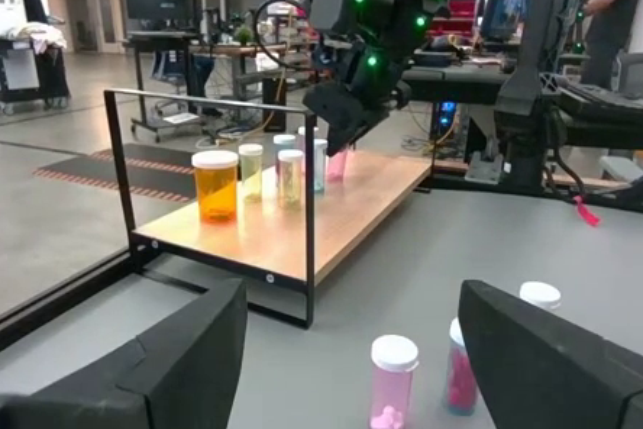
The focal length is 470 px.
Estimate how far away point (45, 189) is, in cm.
264.1
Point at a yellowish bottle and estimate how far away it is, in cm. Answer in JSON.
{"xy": [213, 163], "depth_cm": 46.8}
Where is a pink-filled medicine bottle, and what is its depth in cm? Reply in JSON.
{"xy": [393, 352], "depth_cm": 27.8}
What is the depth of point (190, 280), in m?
0.468
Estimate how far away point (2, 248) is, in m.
2.026
